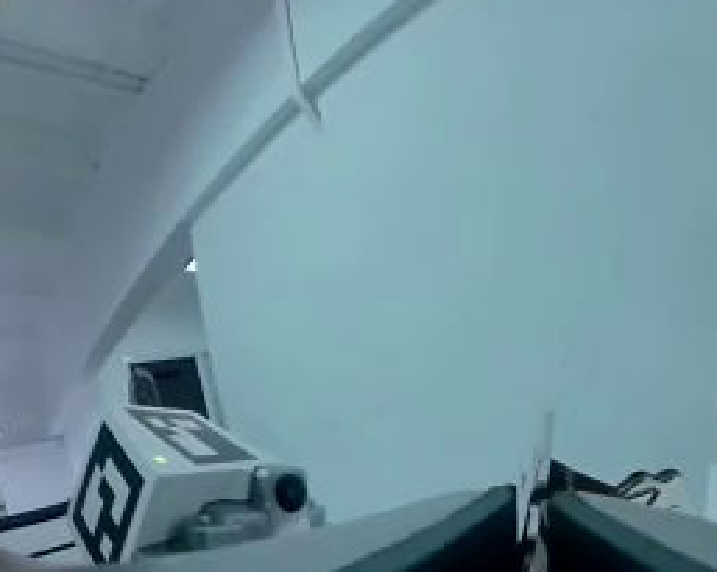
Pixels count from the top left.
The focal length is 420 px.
The nearer to the camera, of the surface at (403, 447) and the surface at (179, 311), is the surface at (403, 447).
Judging by eye, the surface at (637, 157) is 692 mm from the camera.
A straight line from the surface at (269, 51) to the surface at (403, 447) would be 1535 mm long.
The surface at (269, 51) and the surface at (486, 68) differ in depth, and the closer of them is the surface at (486, 68).
The surface at (386, 1) sits 1174 mm from the camera.
From the surface at (405, 405) to the surface at (486, 68) it is 922 mm.
Seen from the camera, the surface at (405, 405) lies at a depth of 1158 mm.
Taking depth into account, the surface at (179, 311) and the surface at (637, 157) are 5184 mm apart.
